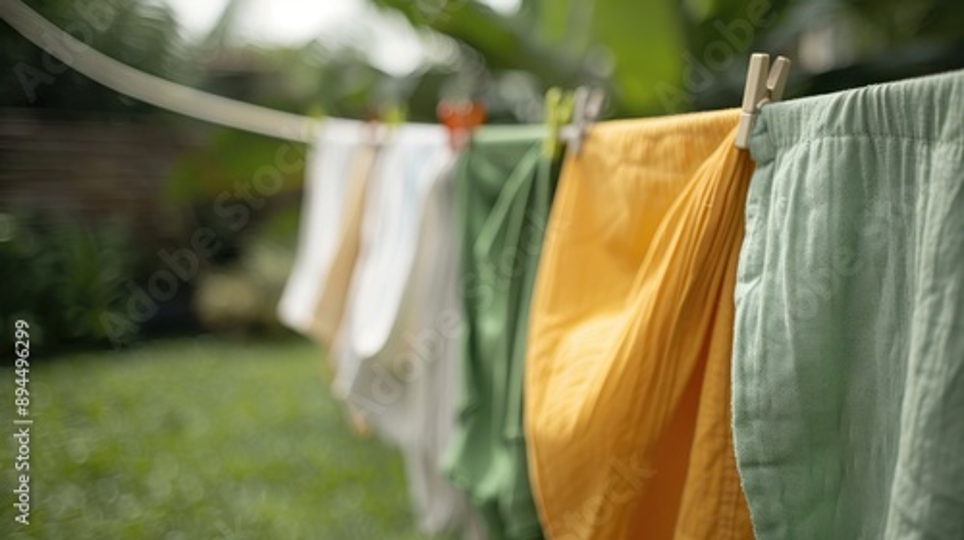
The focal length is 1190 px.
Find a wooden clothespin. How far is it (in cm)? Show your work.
Location: (760, 91)
Endpoints: (737, 147), (777, 56)
Apparent span = √((777 − 737)² + (147 − 56)²) = 99 px
Real span ≈ 8.2 cm
Distance = focal length × real span ÷ apparent span = 1190 × 8.2 ÷ 99 = 98.6 cm
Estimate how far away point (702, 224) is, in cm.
100.7
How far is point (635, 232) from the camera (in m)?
1.122
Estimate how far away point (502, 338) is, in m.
1.281
